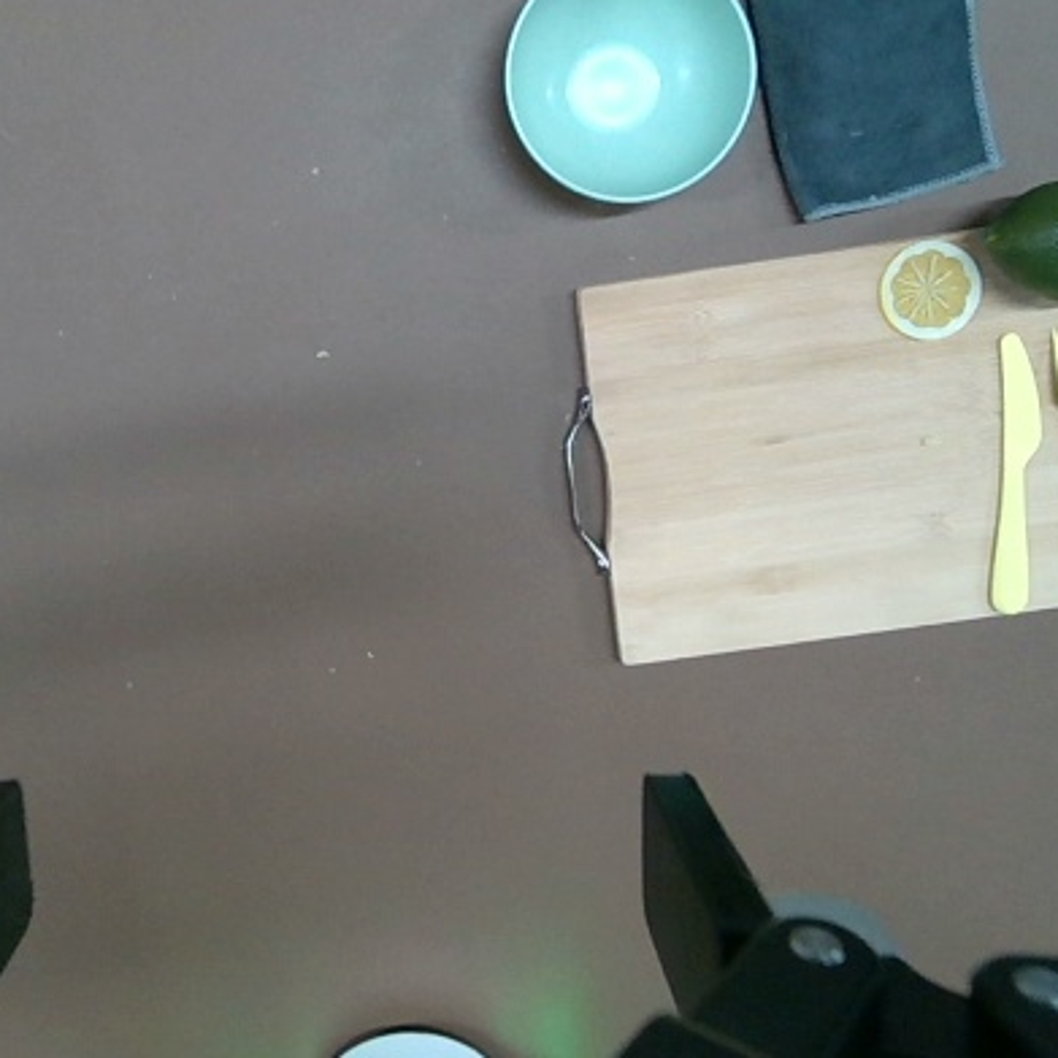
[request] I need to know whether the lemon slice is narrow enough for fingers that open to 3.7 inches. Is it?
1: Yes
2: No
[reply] 1: Yes
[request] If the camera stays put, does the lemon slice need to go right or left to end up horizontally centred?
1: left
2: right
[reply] 1: left
